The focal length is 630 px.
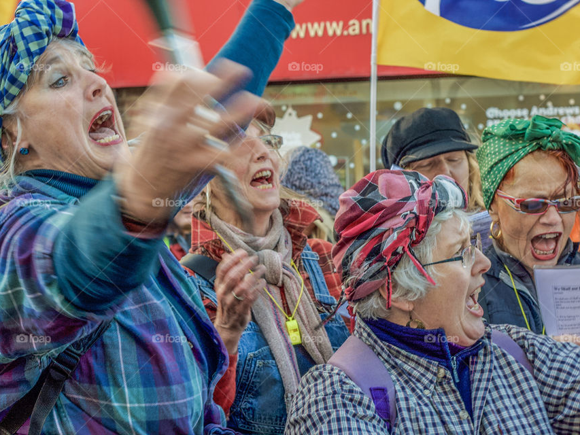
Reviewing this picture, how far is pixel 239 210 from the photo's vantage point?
965 millimetres

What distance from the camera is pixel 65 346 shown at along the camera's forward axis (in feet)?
3.92

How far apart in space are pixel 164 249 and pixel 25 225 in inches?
22.6

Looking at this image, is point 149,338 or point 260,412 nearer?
point 149,338

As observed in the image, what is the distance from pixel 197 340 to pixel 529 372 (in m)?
1.16

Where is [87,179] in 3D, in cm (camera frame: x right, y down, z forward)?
(-46, -9, 145)

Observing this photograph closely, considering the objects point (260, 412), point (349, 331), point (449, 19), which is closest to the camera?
point (260, 412)

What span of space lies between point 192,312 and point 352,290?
0.76 meters

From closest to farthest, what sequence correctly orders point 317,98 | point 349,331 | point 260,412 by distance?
1. point 260,412
2. point 349,331
3. point 317,98

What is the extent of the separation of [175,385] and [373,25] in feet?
9.34

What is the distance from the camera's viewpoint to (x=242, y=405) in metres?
2.25

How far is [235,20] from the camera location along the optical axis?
18.2 ft

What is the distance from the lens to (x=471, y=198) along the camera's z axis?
338 centimetres

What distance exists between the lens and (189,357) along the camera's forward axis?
1.48 m

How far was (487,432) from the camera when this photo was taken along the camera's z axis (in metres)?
1.97

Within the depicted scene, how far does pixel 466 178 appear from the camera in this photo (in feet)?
10.7

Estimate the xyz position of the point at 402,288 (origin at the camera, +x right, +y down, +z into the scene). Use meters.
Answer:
(0.38, 0.24, 2.17)

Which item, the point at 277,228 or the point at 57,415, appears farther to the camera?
the point at 277,228

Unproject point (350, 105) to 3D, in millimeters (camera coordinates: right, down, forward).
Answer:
(543, -1010, 5678)

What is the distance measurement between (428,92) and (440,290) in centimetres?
380

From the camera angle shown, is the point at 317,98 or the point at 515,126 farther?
the point at 317,98

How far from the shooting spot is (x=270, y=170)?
9.11 ft

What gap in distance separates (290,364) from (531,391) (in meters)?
0.83
